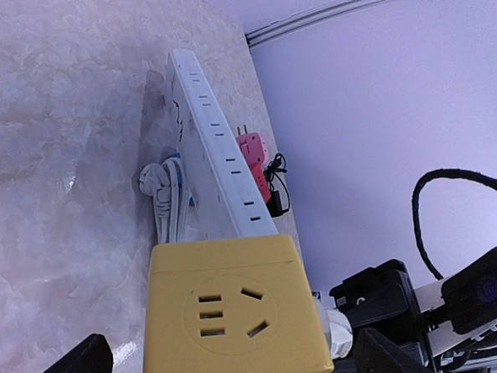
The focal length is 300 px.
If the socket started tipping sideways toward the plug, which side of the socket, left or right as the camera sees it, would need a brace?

right

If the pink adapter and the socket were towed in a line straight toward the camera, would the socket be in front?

yes

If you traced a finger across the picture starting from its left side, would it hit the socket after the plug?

no

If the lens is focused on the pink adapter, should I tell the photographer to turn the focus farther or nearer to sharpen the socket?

nearer

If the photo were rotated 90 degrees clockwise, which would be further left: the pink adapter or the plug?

the plug

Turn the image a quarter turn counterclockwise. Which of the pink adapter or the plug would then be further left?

the pink adapter

